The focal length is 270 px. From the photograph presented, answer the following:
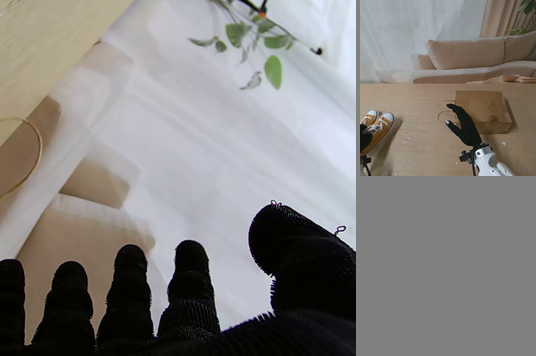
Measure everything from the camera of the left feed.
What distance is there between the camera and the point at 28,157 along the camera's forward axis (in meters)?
0.514

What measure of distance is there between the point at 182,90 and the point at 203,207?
0.328 meters

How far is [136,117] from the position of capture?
0.672 m

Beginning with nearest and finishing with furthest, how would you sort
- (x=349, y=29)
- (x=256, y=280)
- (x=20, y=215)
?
(x=20, y=215)
(x=256, y=280)
(x=349, y=29)

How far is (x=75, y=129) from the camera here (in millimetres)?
588

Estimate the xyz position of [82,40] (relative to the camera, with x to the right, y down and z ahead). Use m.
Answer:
(-0.208, -0.304, 0.567)

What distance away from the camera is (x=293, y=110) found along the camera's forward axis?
932 millimetres

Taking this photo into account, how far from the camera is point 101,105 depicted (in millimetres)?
639

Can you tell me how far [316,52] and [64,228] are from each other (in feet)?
3.525

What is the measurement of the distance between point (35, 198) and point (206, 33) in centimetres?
71.6

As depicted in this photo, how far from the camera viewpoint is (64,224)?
1.685ft

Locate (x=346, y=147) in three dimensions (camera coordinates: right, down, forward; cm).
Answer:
(52.9, -9.8, 97.8)

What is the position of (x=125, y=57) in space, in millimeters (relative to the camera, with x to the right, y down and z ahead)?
(-143, -322, 713)

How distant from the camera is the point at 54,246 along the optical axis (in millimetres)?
492

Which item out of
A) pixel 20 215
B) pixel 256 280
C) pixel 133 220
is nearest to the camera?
pixel 20 215

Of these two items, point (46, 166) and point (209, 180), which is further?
point (209, 180)

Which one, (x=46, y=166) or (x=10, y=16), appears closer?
(x=10, y=16)

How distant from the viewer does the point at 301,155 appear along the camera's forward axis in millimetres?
881

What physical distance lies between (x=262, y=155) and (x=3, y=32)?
0.696 meters

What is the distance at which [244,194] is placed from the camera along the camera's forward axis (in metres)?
0.747

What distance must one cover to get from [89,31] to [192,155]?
377 mm

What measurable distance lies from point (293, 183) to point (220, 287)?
0.375 meters

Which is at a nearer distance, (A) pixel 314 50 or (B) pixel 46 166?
(B) pixel 46 166
